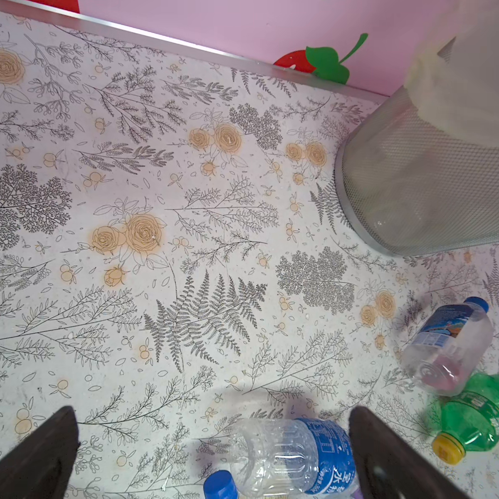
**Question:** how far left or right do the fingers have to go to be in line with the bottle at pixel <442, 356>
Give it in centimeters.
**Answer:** The side-to-side move that centers the gripper on the bottle at pixel <442, 356> is 29.9 cm right.

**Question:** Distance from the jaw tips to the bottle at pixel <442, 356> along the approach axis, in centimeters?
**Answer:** The axial distance from the jaws to the bottle at pixel <442, 356> is 21.5 cm.

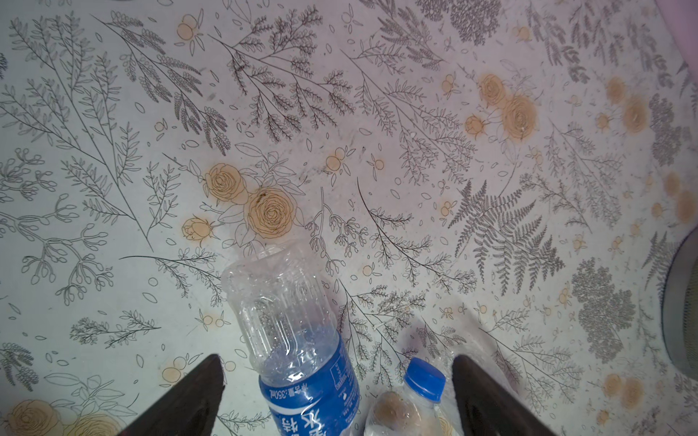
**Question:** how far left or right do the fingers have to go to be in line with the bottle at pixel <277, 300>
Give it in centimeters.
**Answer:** The side-to-side move that centers the gripper on the bottle at pixel <277, 300> is 5.2 cm left.

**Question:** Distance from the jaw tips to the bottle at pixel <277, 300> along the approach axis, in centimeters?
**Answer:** The axial distance from the jaws to the bottle at pixel <277, 300> is 9.3 cm.

